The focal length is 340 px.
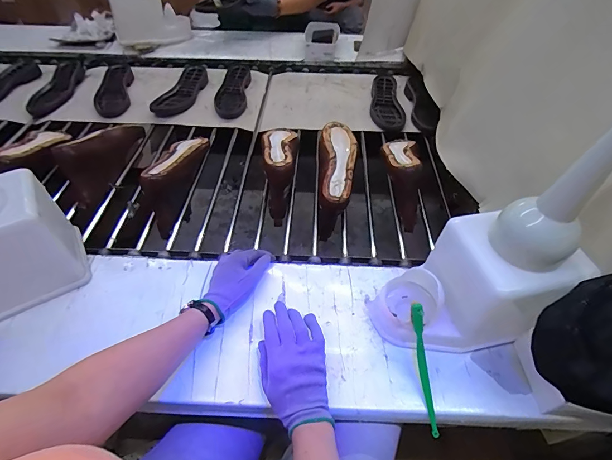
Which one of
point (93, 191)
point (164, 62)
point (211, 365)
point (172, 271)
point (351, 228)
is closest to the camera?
point (211, 365)

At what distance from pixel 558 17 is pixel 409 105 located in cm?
58.2

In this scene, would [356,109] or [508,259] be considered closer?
[508,259]

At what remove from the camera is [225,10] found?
120.3 cm

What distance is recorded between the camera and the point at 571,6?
1.560 feet

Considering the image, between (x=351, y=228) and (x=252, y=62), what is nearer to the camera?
(x=351, y=228)

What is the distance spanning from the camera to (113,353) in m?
0.380

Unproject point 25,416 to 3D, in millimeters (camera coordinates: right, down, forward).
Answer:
(-231, 153, 279)

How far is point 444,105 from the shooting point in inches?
34.48

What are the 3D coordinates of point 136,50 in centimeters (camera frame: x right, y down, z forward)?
(-58.7, -62.0, 116.3)

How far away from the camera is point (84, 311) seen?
1.787 ft

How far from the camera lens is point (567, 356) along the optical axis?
1.317ft

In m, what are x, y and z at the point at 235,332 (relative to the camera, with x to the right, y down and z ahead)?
(-0.109, 0.157, 0.526)

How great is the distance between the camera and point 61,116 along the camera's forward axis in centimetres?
94.2

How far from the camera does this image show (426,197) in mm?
989

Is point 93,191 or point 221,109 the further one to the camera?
point 221,109

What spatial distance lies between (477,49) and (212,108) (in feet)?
2.295

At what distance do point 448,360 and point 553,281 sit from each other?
0.592 ft

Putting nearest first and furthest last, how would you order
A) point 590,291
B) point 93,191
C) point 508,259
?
1. point 590,291
2. point 508,259
3. point 93,191

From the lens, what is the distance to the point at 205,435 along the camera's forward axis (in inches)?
21.01

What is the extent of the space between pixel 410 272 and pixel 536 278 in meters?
0.159

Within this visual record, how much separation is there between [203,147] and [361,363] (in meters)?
0.583

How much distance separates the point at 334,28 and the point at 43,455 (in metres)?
1.445
